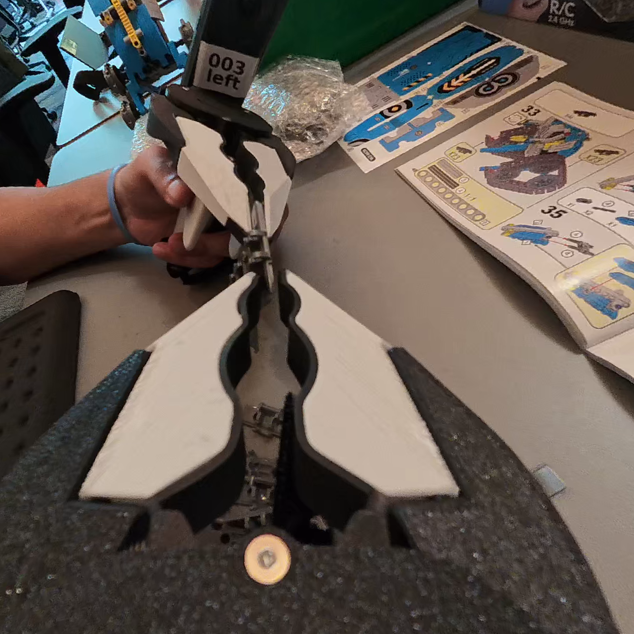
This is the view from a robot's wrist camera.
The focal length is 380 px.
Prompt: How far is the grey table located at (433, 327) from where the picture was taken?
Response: 233 mm

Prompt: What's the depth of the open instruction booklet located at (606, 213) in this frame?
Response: 221 mm

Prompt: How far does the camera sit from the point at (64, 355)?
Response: 291 mm

